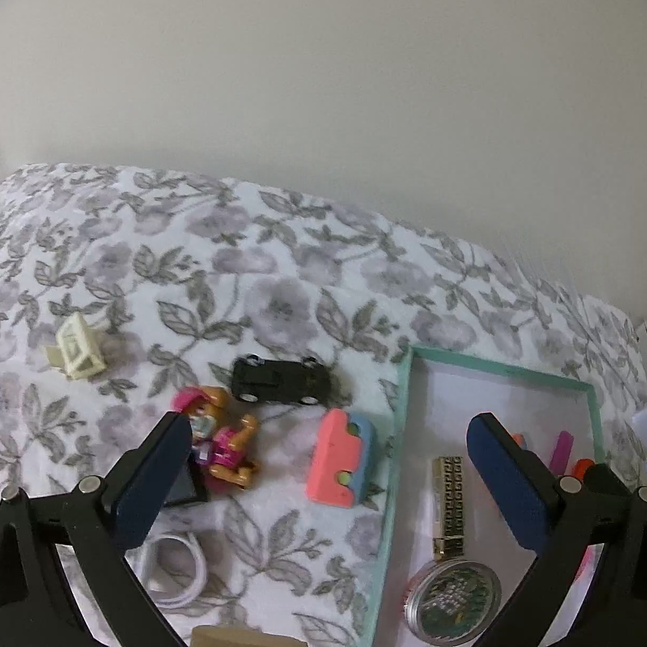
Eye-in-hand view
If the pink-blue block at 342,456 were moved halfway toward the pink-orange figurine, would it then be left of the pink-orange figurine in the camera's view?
No.
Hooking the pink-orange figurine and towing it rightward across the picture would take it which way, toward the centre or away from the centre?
Toward the centre.
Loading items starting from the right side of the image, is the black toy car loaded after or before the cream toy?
Before.
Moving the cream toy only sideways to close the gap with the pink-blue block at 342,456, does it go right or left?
Right.
